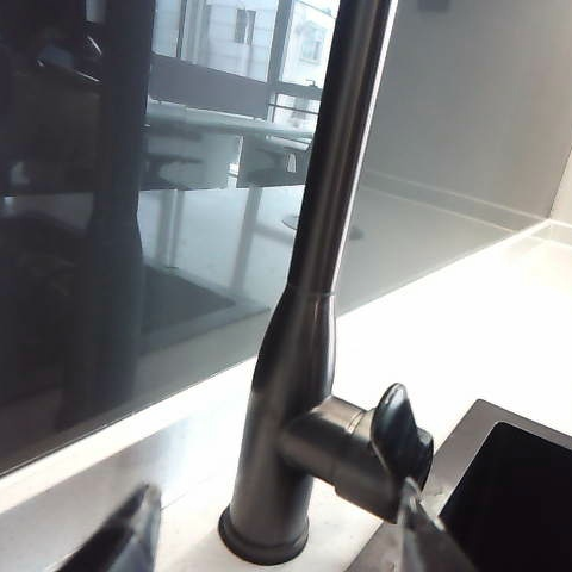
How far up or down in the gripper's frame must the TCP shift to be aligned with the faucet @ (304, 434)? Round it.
Down: 10 cm.
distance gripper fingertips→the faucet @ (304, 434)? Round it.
About 16 cm.
